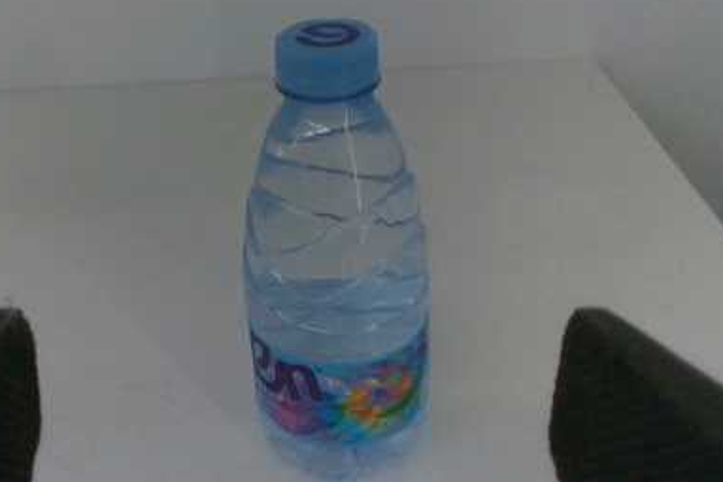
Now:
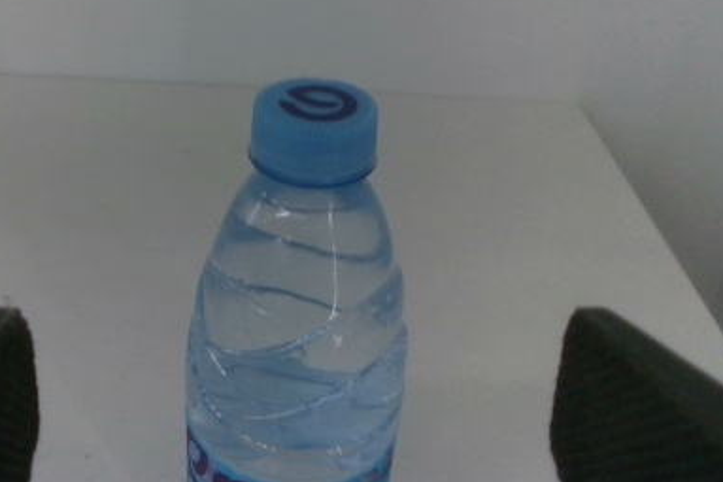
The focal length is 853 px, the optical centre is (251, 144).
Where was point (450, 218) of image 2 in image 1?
[475, 167]
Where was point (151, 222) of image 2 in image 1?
[204, 196]
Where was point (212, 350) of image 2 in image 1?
[262, 256]
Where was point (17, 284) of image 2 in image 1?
[92, 258]
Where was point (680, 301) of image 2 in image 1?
[694, 217]
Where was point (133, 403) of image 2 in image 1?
[203, 340]
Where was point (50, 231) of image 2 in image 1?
[115, 212]
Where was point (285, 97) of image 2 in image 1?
[301, 33]
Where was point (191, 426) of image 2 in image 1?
[253, 328]
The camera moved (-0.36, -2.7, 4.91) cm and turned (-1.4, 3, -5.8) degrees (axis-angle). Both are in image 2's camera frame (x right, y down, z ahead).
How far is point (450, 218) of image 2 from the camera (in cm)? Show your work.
Same point in image 1: (475, 167)
Lens distortion: small
Corrected for the turn = (475, 167) rotated by (1.4, -3, 5.8) degrees = (425, 166)
Shift in y = 166 - 218 = -52 px
Pixels from centre = 166 - 144 = 22 px
Depth = (focal length * move down - pixels from centre * move ahead) / shift = (853 * (-2.7) - 22 * 4.91) / (-52) = (-2303.1 - 108.02) / (-52) = -2411.12 / (-52) = 46.4 cm
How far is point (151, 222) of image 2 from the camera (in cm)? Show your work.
Same point in image 1: (204, 196)
Lens distortion: small
Corrected for the turn = (204, 196) rotated by (1.4, -3, 5.8) degrees = (155, 168)
Shift in y = 168 - 222 = -54 px
Pixels from centre = 168 - 144 = 24 px
Depth = (focal length * move down - pixels from centre * move ahead) / shift = (853 * (-2.7) - 24 * 4.91) / (-54) = (-2303.1 - 117.84) / (-54) = -2420.94 / (-54) = 44.8 cm
